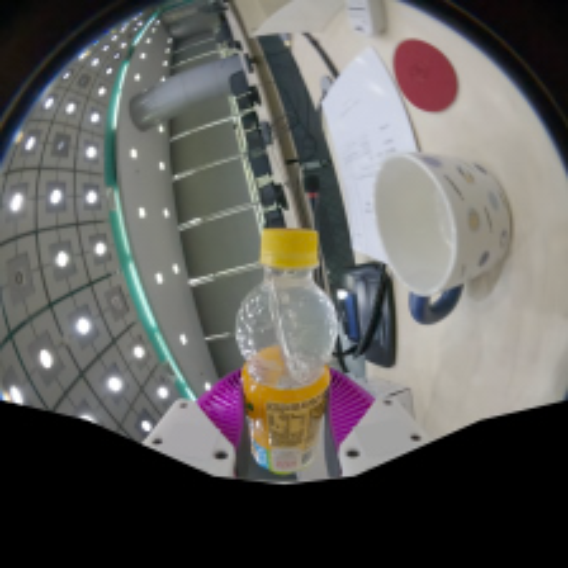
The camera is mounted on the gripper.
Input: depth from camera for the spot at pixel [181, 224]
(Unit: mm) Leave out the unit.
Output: 4768
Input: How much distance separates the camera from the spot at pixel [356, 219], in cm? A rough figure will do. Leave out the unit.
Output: 35
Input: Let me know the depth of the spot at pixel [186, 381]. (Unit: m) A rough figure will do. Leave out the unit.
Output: 3.36
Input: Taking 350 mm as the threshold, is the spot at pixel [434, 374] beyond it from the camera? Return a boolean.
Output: False
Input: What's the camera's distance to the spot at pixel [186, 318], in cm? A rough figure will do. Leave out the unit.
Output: 419
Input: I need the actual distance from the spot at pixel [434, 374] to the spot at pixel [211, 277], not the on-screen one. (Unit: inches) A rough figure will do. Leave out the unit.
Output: 198
